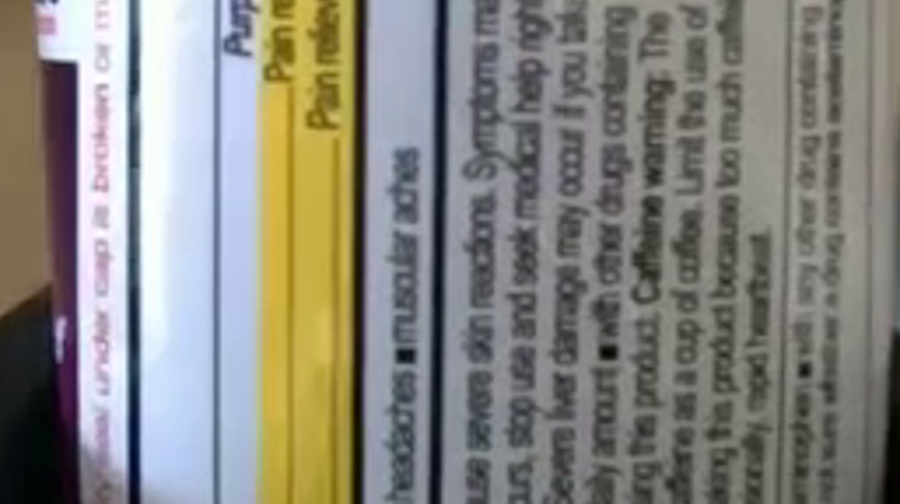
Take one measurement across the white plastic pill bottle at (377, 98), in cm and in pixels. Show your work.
Real size ≈ 5.6 cm
Edges: (47, 98), (894, 98)
Size in pixels = 894 − 47 = 847 px
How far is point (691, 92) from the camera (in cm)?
6.6
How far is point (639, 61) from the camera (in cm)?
6.6
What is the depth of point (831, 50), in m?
0.070
